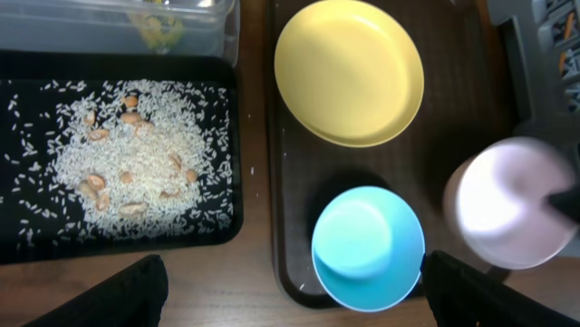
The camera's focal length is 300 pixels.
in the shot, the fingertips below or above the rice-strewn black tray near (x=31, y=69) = below
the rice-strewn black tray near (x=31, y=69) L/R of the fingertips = left
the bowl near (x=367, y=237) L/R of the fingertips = right
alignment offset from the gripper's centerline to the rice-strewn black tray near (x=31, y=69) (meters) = left: 0.252, up: 0.030
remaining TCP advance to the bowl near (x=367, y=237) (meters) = 0.188
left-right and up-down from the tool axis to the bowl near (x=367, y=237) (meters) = right: 0.084, down: 0.145
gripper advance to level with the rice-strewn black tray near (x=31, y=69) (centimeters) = 22.1
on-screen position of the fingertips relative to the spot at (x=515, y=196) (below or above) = below
